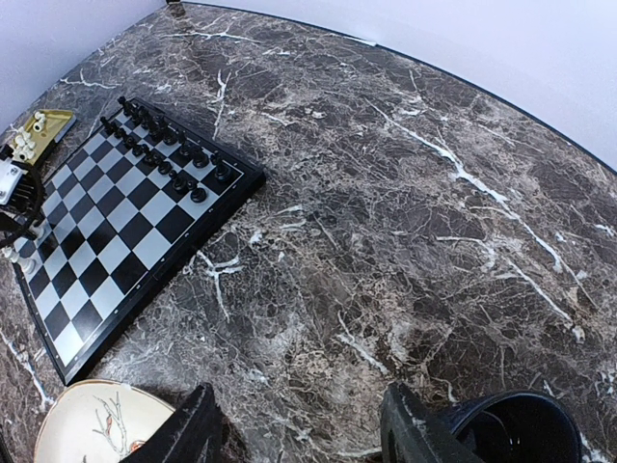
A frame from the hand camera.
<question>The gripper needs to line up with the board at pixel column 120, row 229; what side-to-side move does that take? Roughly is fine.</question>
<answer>left by 183 mm</answer>
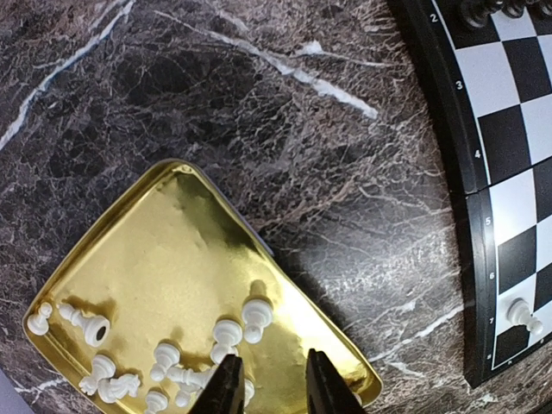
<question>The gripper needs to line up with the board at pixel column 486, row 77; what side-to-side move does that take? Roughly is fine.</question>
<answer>right by 96 mm</answer>
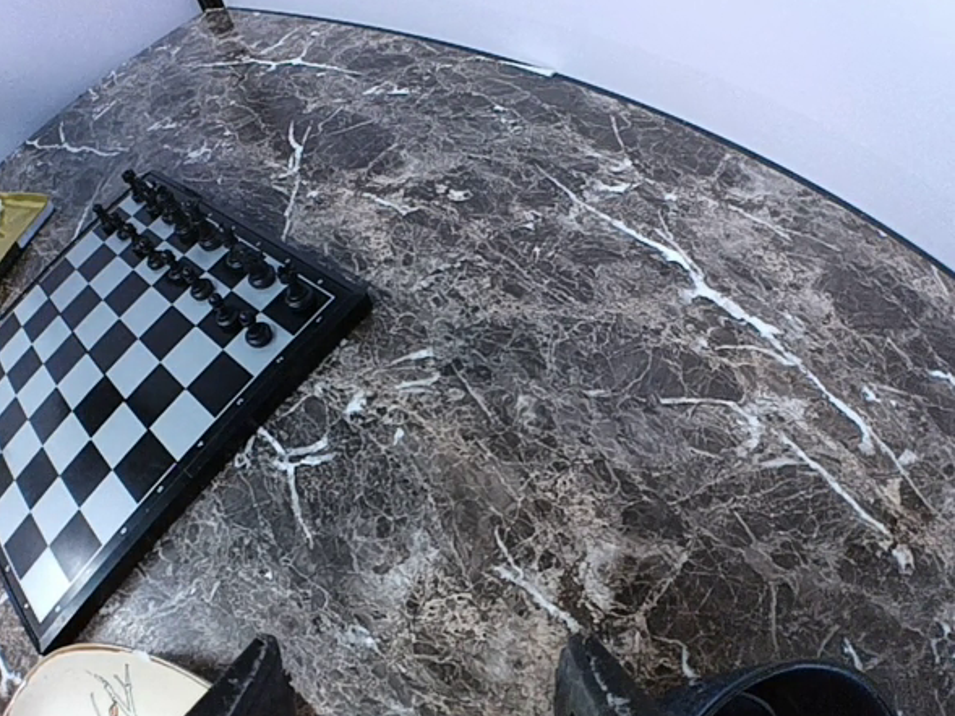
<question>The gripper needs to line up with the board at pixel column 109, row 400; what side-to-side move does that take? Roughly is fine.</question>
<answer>left by 194 mm</answer>
